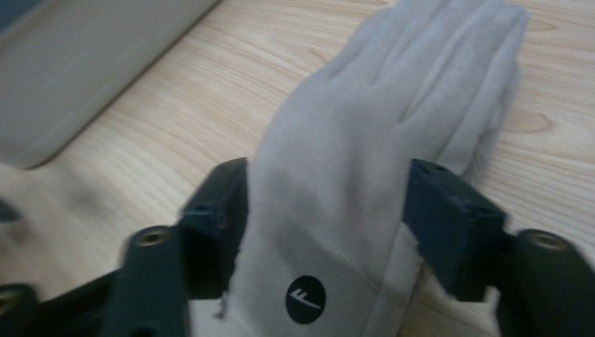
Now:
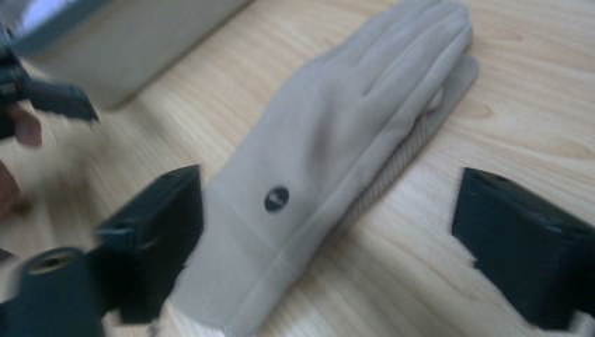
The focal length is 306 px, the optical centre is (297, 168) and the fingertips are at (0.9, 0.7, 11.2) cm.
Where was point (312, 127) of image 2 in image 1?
[335, 176]
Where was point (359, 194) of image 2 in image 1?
[420, 266]
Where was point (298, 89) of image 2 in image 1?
[300, 120]
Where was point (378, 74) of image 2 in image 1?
[415, 90]
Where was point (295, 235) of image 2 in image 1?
out of view
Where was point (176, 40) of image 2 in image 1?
[118, 67]
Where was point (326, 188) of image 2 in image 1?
[374, 267]
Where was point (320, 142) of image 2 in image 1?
[351, 197]
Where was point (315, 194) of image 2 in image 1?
[362, 280]
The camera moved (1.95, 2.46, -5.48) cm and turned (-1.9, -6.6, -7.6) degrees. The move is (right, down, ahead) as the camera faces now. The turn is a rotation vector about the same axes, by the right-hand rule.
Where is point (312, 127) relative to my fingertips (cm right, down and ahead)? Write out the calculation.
Same point in image 1: (335, 176)
Lens distortion: small
Corrected for the turn = (335, 176) rotated by (1.9, 6.6, 7.6) degrees = (371, 173)
Disparity in x = 371 - 312 = 59 px
Pixels from centre = 371 - 297 = 74 px
Depth = (focal length × move right - pixels from centre × move ahead) / disparity = (306 × 1.95 - 74 × (-5.48)) / 59 = (596.7 - (-405.52)) / 59 = 1002.22 / 59 = 17.0 cm
Right of the camera = (x - centre x) × depth / focal length = (312 - 297) × 17.0 / 306 = 0.8 cm
Down from the camera = (y - centre y) × depth / focal length = (127 - 168) × 17.0 / 306 = -2.3 cm
From the fingertips = (right, down, depth) - fingertips = (0.8, -2.3, 17.0) - (0.9, 0.7, 11.2) = (-0.1, -3.0, 5.8) cm
Between the fingers? no
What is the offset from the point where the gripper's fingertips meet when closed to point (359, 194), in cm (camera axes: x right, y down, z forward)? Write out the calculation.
Same point in image 1: (420, 266)
Lens distortion: small
Corrected for the turn = (420, 266) rotated by (1.9, 6.6, 7.6) degrees = (447, 278)
Disparity in x = 447 - 359 = 88 px
Pixels from centre = 447 - 297 = 150 px
Depth = (focal length × move right - pixels from centre × move ahead) / disparity = (306 × 1.95 - 150 × (-5.48)) / 88 = (596.7 - (-822)) / 88 = 1418.7 / 88 = 16.1 cm
Right of the camera = (x - centre x) × depth / focal length = (359 - 297) × 16.1 / 306 = 3.3 cm
Down from the camera = (y - centre y) × depth / focal length = (194 - 168) × 16.1 / 306 = 1.4 cm
From the fingertips = (right, down, depth) - fingertips = (3.3, 1.4, 16.1) - (0.9, 0.7, 11.2) = (2.4, 0.7, 4.9) cm
Between the fingers? no
